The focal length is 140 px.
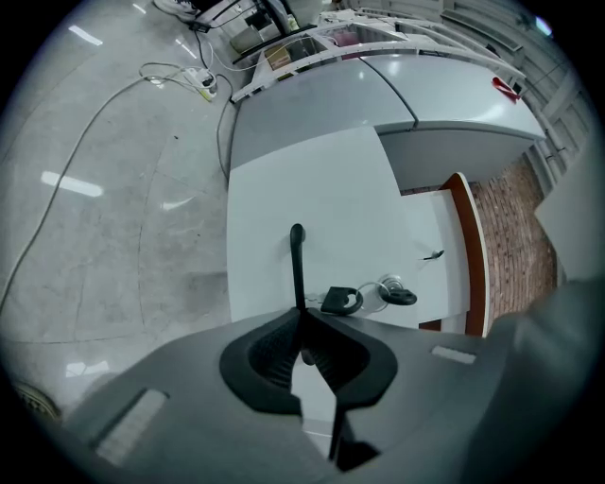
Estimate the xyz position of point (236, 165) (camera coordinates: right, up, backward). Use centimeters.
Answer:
(-24.9, 28.2, -47.8)

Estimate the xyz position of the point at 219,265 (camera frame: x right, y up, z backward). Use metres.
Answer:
(-0.290, -0.087, -0.458)

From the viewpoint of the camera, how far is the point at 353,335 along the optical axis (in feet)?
0.204

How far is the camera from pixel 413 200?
303 millimetres

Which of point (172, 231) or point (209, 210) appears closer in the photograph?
point (172, 231)

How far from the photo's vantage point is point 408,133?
326 millimetres

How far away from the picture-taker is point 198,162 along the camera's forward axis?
408 mm

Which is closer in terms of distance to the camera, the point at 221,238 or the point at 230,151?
the point at 221,238

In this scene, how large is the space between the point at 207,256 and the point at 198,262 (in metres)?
0.036

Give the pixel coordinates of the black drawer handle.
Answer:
(297, 257)

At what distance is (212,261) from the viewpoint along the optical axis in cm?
43.2

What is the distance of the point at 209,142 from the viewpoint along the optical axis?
45.3 centimetres

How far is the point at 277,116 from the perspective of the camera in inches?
17.58

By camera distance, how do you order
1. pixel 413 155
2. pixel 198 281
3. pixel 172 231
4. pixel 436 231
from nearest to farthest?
1. pixel 436 231
2. pixel 172 231
3. pixel 198 281
4. pixel 413 155

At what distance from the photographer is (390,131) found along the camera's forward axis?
0.334 meters

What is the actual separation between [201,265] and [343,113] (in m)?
0.646

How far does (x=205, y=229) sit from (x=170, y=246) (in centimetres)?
13.3

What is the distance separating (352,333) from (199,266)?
472mm
